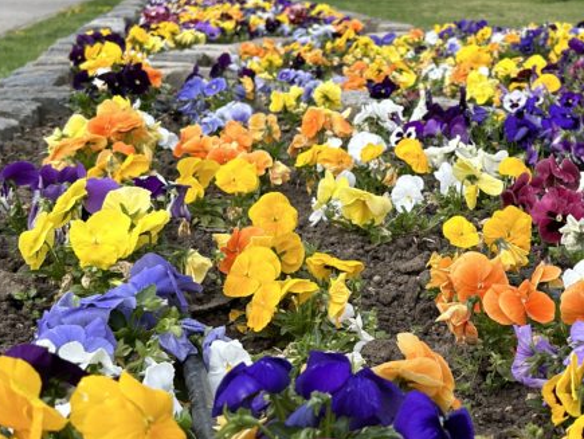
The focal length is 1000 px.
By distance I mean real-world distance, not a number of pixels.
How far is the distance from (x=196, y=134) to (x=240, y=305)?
103 centimetres

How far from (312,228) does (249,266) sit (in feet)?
3.50

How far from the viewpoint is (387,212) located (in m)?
3.09

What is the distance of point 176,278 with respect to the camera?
2.27 m

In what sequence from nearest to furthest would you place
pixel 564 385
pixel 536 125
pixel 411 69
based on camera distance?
1. pixel 564 385
2. pixel 536 125
3. pixel 411 69

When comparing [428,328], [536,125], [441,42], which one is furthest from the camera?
[441,42]

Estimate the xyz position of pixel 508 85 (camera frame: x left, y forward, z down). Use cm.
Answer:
(-118, 535, -73)

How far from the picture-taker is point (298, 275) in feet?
8.50

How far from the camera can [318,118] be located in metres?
3.76

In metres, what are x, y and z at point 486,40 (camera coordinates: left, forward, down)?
(-1.48, 7.49, -1.36)

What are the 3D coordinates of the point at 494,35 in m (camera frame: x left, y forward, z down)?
(-1.67, 8.09, -1.52)

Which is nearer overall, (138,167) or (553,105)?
(138,167)

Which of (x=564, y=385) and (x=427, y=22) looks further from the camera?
(x=427, y=22)

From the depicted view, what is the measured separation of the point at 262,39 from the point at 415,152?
5.72 m

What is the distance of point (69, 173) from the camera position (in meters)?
2.94

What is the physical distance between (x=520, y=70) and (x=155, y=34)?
14.3 ft

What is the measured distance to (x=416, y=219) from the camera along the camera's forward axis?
3133 mm

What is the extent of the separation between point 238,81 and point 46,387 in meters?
4.45

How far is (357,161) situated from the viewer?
356cm

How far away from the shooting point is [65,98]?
567 centimetres

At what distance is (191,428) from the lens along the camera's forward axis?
1704mm

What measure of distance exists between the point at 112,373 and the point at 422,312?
1010 mm

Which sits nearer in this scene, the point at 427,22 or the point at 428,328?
the point at 428,328
